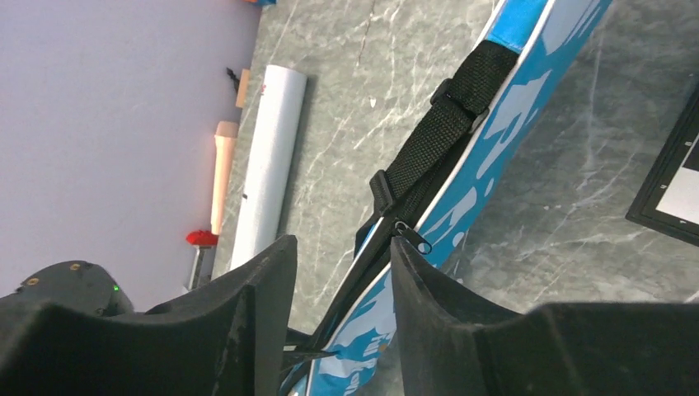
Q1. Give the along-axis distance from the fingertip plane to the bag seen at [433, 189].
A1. About 1.7 in, forward only.

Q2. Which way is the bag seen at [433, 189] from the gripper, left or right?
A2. Should be right.

